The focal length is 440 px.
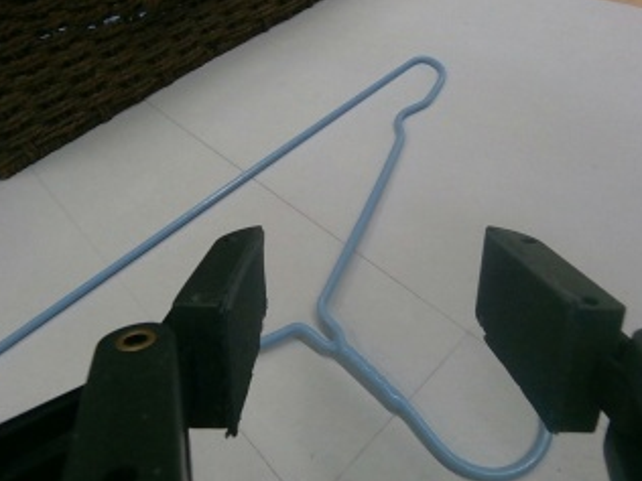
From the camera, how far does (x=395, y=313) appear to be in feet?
0.64

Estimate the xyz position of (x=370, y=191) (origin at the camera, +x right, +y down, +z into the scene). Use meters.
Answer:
(0.027, -0.027, 0.242)

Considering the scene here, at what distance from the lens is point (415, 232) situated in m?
0.22

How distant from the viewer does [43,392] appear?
197mm

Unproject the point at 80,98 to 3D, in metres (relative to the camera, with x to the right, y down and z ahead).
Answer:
(-0.163, -0.097, 0.302)

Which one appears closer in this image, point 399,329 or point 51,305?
point 399,329

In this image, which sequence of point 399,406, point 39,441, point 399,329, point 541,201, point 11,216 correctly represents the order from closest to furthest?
1. point 39,441
2. point 399,406
3. point 399,329
4. point 541,201
5. point 11,216

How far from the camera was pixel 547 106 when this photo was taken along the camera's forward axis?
26.5 cm

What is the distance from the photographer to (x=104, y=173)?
28.6 cm

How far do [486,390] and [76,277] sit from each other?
0.21 meters

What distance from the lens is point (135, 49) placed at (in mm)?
310

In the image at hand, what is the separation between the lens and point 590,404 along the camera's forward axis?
0.07m

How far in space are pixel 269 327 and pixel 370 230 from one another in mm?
71

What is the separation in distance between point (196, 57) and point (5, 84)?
0.13 m

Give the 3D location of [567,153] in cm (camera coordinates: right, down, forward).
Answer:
(13.6, -4.8, 23.8)

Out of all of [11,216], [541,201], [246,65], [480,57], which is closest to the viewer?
[541,201]

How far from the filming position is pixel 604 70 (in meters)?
0.28

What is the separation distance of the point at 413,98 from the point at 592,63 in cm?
12.0

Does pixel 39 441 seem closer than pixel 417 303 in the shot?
Yes

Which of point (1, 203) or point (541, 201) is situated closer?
point (541, 201)

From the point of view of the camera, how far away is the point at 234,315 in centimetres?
7.5

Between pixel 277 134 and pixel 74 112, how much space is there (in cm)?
14.3

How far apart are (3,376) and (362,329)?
165 mm
